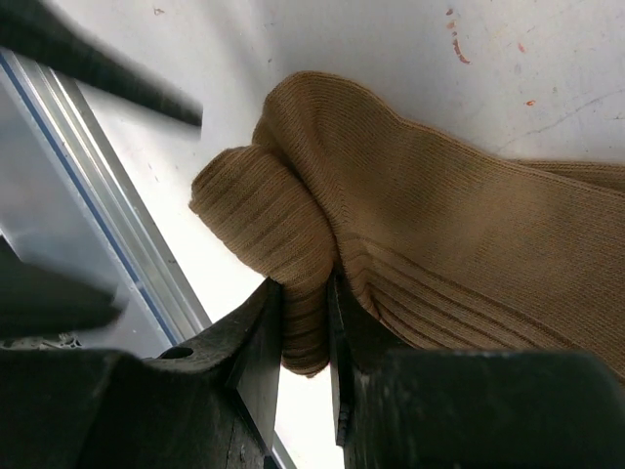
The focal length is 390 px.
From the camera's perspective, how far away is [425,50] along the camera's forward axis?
3.93 inches

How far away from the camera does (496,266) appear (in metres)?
0.109

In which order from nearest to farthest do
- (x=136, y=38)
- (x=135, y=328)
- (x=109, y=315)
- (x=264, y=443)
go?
(x=109, y=315) < (x=264, y=443) < (x=136, y=38) < (x=135, y=328)

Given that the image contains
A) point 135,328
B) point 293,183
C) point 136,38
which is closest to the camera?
point 293,183

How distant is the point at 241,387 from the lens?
79mm

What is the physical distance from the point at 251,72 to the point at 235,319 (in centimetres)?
9.1

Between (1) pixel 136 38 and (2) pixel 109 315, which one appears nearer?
(2) pixel 109 315

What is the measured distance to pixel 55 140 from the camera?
283mm

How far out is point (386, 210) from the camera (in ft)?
0.406

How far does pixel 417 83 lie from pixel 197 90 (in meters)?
0.101

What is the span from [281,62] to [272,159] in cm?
3.4

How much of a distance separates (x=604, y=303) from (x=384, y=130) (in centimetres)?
7.2

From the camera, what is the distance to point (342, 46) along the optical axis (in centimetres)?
11.4

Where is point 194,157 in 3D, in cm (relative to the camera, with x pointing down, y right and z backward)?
(-3.7, -6.2, -18.8)

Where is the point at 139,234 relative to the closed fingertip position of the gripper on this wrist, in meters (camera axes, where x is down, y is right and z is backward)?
(-0.017, -0.124, -0.123)

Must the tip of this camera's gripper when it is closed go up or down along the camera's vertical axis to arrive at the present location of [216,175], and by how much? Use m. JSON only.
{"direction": "up", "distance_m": 0.037}

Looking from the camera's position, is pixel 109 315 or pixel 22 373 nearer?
pixel 22 373

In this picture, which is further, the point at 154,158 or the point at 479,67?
the point at 154,158

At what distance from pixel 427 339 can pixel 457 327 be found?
1.4 cm

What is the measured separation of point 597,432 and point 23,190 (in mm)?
504

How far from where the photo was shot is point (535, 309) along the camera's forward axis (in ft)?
0.350

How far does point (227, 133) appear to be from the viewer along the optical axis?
16.4cm

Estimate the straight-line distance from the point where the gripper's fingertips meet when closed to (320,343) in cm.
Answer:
2.6

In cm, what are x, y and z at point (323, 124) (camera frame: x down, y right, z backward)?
(-3.5, 0.1, -12.3)

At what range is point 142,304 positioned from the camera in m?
0.328

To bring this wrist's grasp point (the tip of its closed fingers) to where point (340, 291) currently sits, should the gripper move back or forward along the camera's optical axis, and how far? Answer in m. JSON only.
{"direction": "back", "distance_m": 0.028}

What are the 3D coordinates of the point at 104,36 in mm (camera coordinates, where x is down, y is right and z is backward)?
(-98, -108, -189)
